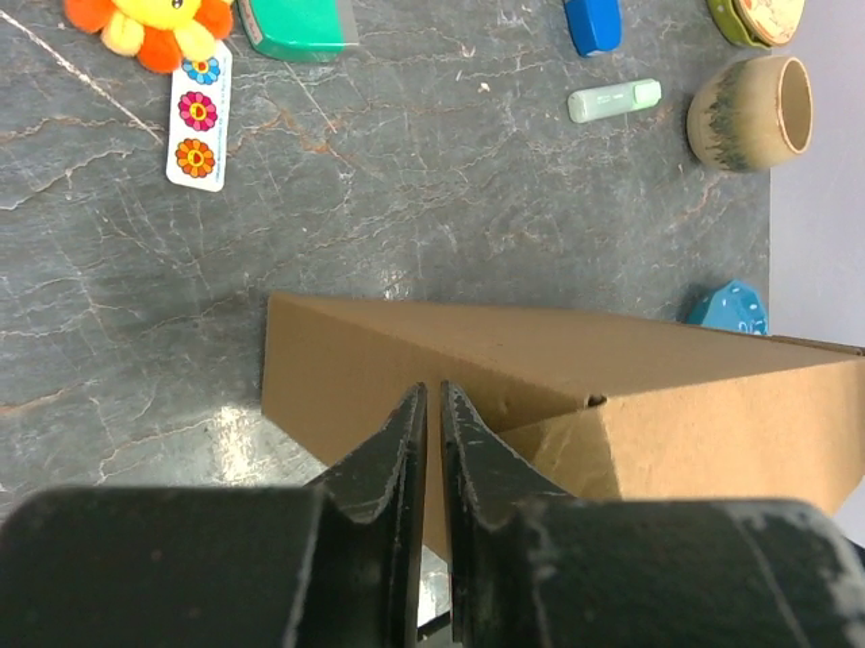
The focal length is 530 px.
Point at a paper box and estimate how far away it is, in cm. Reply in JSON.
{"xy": [629, 408], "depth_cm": 12.5}
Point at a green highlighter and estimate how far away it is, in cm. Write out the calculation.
Location: (289, 30)
Edges: (246, 31), (356, 31)
Size in pixels = 356 - 246 = 110 px
True size: about 5.3 cm
Distance = focal length * true size / size in pixels = 530 * 5.3 / 110 = 25.5 cm
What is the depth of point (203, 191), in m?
0.246
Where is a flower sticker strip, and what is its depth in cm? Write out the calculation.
Location: (199, 84)
Edges: (194, 188), (202, 60)
Size in pixels = sqrt((202 - 194)^2 + (188 - 60)^2) = 128 px
True size: about 5.9 cm
Distance = focal length * true size / size in pixels = 530 * 5.9 / 128 = 24.4 cm
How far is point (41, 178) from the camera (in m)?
0.208
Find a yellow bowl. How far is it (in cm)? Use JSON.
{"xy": [727, 20], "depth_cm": 54.1}
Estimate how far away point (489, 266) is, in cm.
36.4
